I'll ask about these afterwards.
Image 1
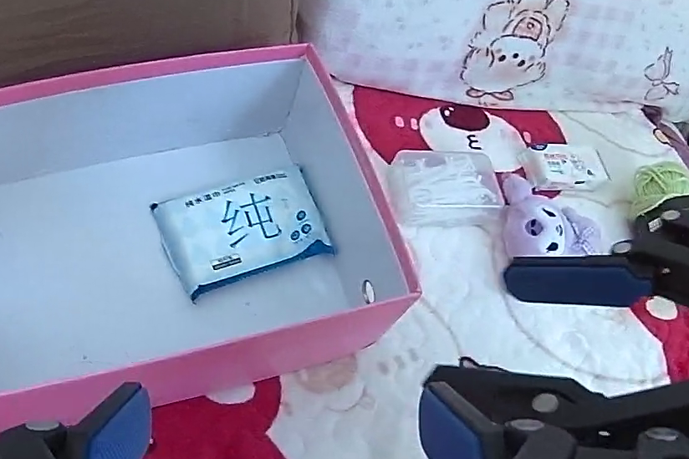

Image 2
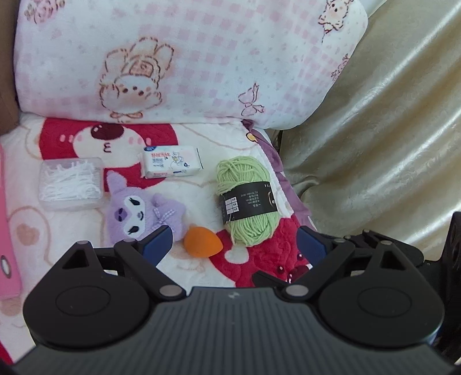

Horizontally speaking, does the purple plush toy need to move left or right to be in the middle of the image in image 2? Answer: right
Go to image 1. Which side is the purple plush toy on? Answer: right
